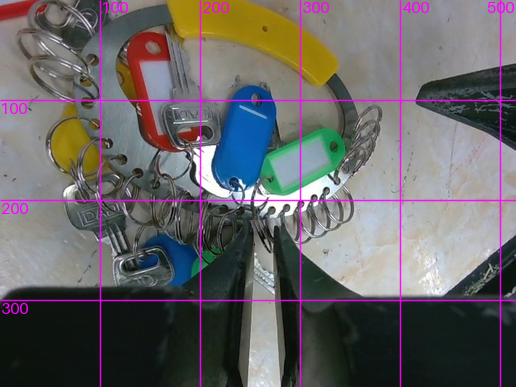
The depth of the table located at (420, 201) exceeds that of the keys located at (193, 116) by six centimetres.
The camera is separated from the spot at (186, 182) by fourteen centimetres.
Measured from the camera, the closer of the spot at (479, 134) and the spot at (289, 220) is the spot at (289, 220).
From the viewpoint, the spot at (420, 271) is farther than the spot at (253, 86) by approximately seven centimetres.
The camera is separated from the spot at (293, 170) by fifteen centimetres.
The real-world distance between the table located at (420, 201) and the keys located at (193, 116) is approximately fifteen centimetres.
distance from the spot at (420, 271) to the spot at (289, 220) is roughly eleven centimetres
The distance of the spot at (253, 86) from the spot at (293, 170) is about four centimetres.
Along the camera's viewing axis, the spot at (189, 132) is thirteen centimetres out.
